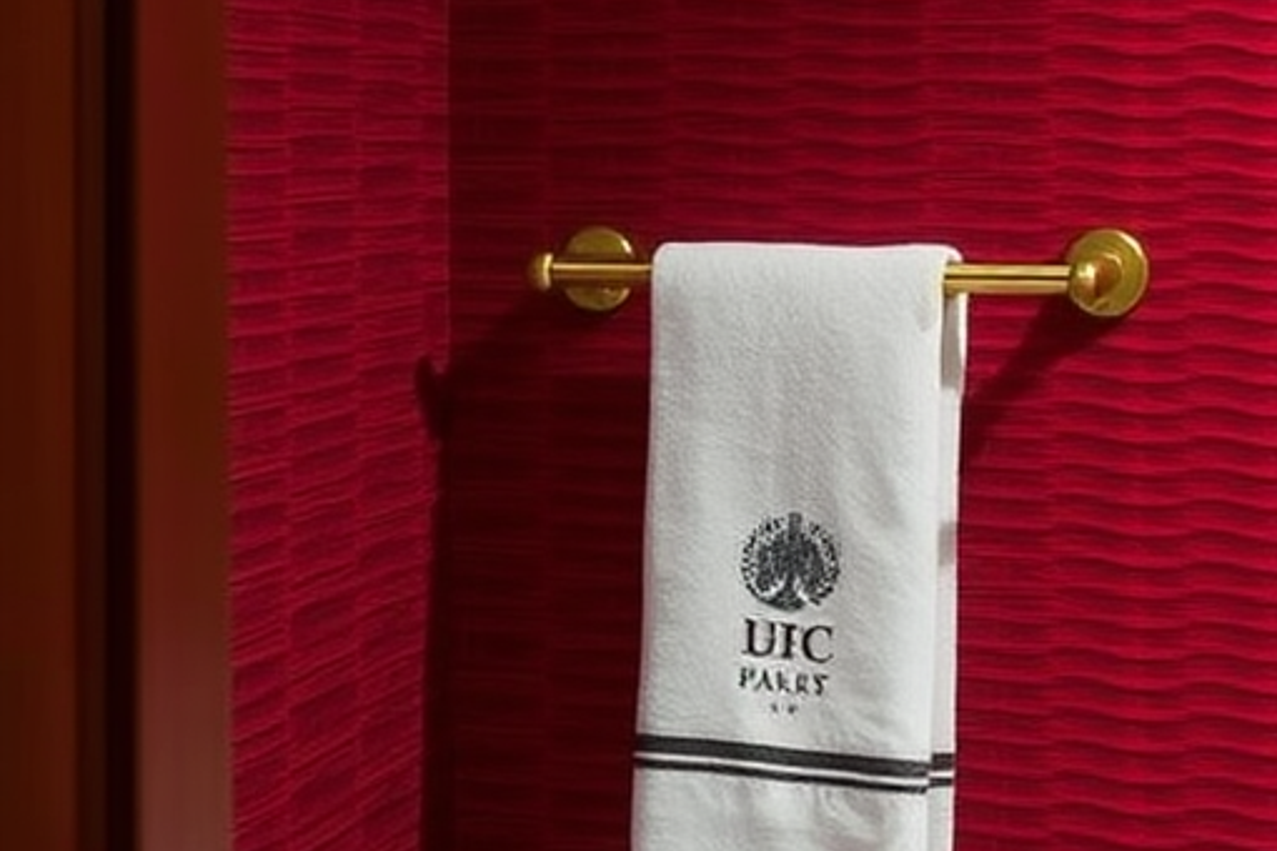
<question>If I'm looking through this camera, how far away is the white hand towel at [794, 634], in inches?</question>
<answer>74.4 inches.</answer>
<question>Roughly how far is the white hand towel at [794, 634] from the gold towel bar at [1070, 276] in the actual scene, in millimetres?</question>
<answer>176 millimetres.</answer>
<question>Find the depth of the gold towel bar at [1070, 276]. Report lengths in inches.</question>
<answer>74.5 inches.</answer>
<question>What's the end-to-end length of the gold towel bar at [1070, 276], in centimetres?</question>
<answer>24.2 centimetres.</answer>
